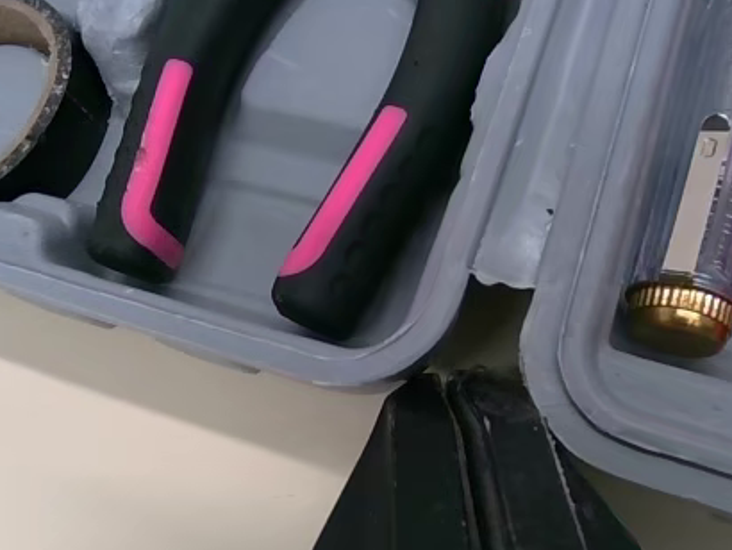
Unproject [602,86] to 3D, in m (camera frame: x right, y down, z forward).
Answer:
(0.031, -0.024, 0.092)

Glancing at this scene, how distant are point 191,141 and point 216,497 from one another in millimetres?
53

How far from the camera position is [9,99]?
0.123 meters

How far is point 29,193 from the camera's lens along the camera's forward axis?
0.116 meters

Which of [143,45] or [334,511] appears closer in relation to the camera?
[334,511]

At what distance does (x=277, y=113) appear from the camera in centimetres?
11.3

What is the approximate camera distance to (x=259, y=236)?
109 mm

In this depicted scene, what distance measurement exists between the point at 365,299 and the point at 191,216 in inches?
1.29

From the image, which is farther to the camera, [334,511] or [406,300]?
[406,300]

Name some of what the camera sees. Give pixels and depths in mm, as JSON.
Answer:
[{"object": "black tape roll", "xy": [77, 93], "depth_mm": 119}]

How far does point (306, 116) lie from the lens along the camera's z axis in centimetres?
11.1

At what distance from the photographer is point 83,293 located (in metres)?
0.098

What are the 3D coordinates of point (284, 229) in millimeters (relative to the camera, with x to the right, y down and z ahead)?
(-12, -7, 109)

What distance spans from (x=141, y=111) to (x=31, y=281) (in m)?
0.030

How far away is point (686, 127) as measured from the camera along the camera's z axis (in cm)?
9.4

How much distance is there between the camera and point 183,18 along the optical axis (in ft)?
0.377

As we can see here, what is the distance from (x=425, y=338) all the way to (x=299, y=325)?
0.021m

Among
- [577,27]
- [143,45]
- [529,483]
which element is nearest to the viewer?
[529,483]
